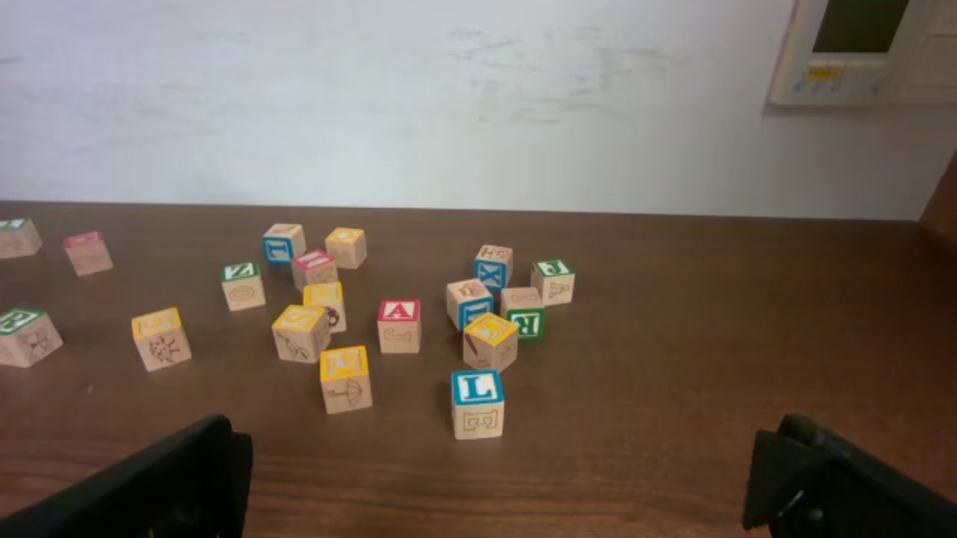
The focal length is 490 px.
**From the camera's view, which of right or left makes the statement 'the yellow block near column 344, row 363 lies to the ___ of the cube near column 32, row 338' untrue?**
left

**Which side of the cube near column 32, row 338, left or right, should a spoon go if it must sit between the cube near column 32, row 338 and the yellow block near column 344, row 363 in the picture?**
right

